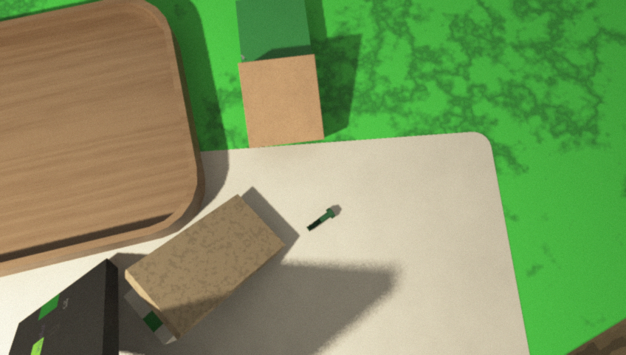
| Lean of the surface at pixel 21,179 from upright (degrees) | 90 deg |
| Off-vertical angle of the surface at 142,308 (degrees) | 90 deg |
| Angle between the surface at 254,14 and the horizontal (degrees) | 0 deg |
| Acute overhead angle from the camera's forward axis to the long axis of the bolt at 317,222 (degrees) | 54 deg |
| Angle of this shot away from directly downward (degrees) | 14 deg |
